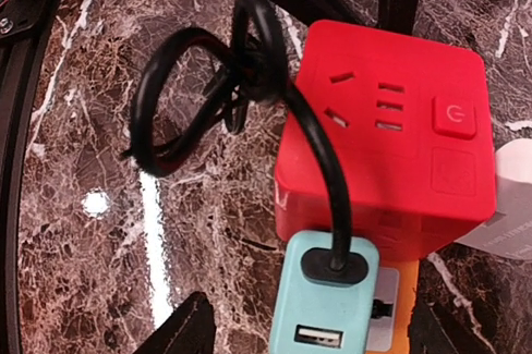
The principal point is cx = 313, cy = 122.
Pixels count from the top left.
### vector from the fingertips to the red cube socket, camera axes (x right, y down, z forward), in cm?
[2.3, -5.8, 0.5]

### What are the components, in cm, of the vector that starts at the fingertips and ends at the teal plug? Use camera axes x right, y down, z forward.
[0.1, 0.1, -1.1]

